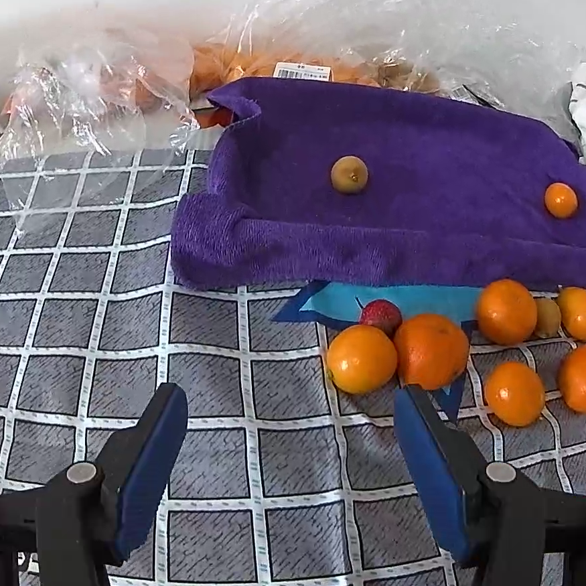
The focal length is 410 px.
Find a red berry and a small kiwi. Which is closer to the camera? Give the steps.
Red berry: pixel (381, 312), depth ≈ 21.0 cm
Small kiwi: pixel (347, 173), depth ≈ 27.5 cm
Comparison: 21.0 < 27.5
Answer: red berry
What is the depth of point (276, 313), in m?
0.23
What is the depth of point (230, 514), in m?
0.16
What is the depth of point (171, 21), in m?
0.39
